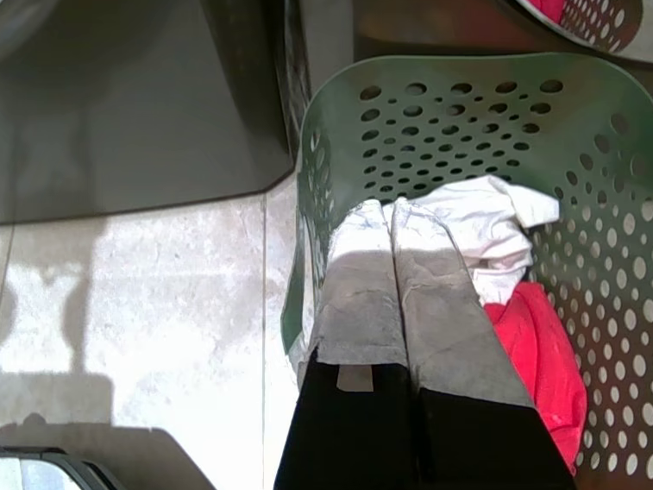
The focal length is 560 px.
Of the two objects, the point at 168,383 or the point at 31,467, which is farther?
the point at 168,383

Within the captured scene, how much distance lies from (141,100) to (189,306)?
0.28 metres

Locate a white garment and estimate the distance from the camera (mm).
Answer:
(496, 220), 642 mm

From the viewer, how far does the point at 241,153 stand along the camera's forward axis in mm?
648

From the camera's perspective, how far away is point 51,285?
0.73m

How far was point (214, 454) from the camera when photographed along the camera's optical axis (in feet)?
2.12

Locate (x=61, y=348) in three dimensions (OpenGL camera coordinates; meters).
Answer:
(-0.326, -0.128, -0.697)

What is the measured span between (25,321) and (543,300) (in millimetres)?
632

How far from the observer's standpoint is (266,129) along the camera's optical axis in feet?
2.09

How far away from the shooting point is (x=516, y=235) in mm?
651

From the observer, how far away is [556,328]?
0.60 m

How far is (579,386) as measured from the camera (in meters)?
0.56

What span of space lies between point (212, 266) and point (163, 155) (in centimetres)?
17.0

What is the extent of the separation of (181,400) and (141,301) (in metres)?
0.14

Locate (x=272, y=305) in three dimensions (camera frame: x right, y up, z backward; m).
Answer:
(-0.068, -0.076, -0.706)

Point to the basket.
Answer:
(651, 151)

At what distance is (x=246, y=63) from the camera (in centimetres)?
52.6

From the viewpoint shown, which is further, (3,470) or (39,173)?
(39,173)
